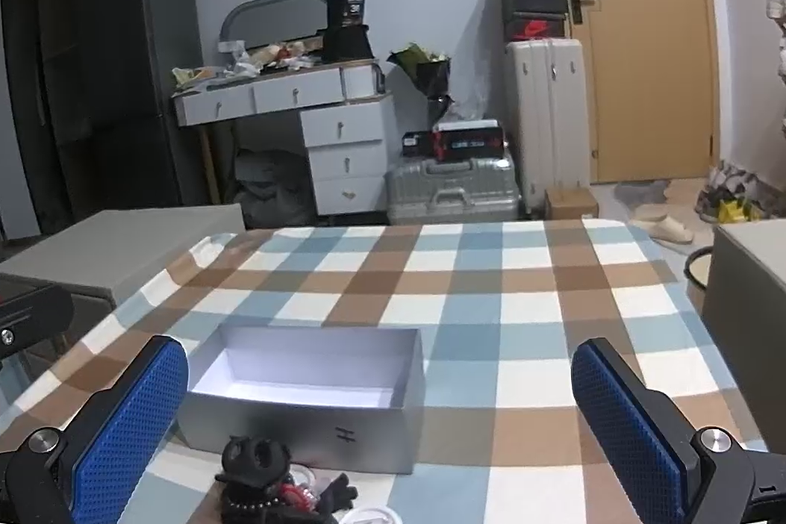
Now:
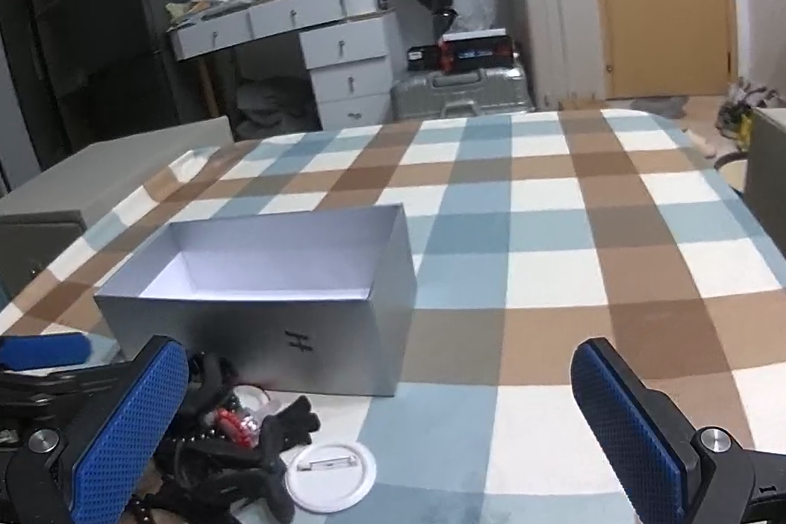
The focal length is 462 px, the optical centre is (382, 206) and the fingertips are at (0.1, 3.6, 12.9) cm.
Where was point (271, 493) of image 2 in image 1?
out of view
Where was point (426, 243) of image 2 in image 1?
[432, 350]
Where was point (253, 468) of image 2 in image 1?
out of view
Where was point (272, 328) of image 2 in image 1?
[323, 423]
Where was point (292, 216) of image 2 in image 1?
[326, 329]
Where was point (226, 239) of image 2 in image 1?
[267, 343]
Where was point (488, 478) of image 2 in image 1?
out of view
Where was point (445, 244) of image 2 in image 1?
[447, 351]
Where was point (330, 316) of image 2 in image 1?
[371, 417]
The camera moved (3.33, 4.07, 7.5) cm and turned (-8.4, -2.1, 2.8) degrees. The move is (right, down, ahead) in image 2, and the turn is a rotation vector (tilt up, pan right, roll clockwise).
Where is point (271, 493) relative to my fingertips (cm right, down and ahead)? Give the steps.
Match in image 1: out of view, so can't triangulate
Depth by eye ≈ 16.0 cm
Right of the camera ≈ -4.6 cm
Down from the camera ≈ 11.8 cm
Offset = (right, down, depth) - fingertips = (-4.6, 11.8, 16.0) - (0.1, 3.6, 12.9) = (-4.7, 8.2, 3.1) cm
Between the fingers? no
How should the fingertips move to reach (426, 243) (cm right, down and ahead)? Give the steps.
Match in image 1: (432, 350)
Lens distortion: too large to triangulate
Depth by eye ≈ 35.5 cm
Right of the camera = (x - centre x) × depth / focal length = (426 - 382) × 35.5 / 462 = 3.4 cm
Down from the camera = (y - centre y) × depth / focal length = (243 - 206) × 35.5 / 462 = 2.8 cm
Offset = (right, down, depth) - fingertips = (3.4, 2.8, 35.5) - (0.1, 3.6, 12.9) = (3.3, -0.8, 22.6) cm
Between the fingers? no
